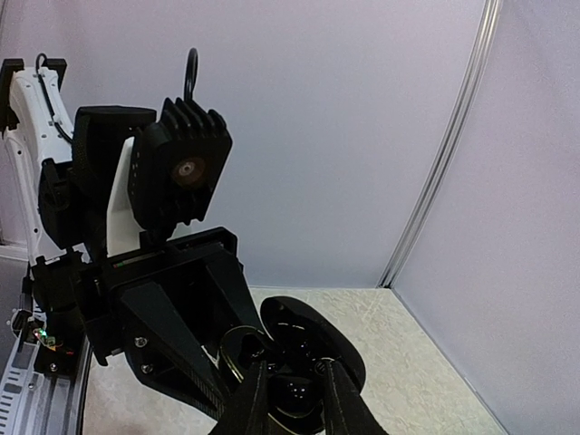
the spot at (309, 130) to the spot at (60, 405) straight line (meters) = 0.63
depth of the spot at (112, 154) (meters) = 0.17
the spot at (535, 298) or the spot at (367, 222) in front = spot at (535, 298)
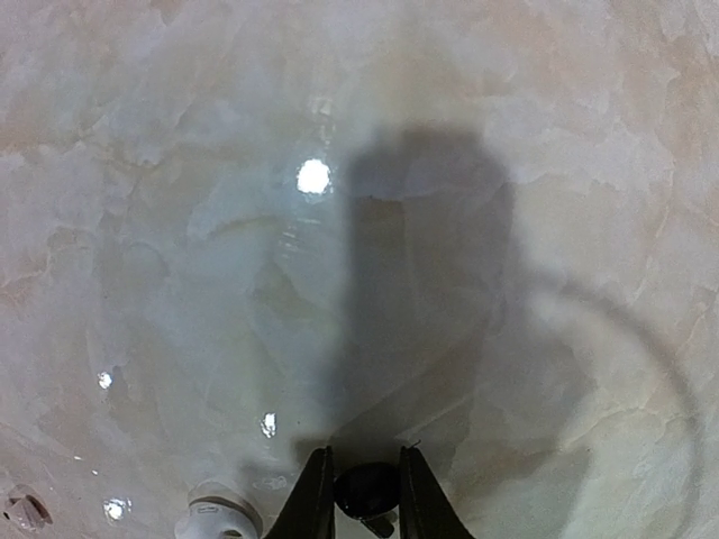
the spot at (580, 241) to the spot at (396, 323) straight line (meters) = 0.05
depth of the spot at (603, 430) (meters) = 0.09
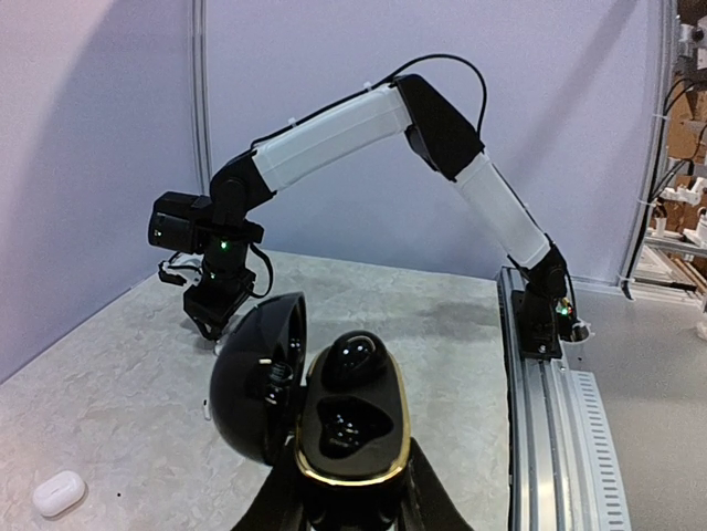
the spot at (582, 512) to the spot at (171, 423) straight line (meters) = 0.47
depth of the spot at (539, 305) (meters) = 0.54
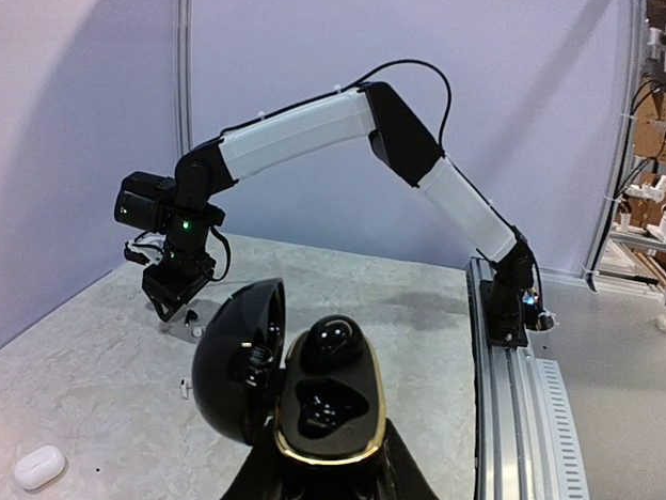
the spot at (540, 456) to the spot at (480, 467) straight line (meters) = 0.08
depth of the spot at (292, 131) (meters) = 0.39
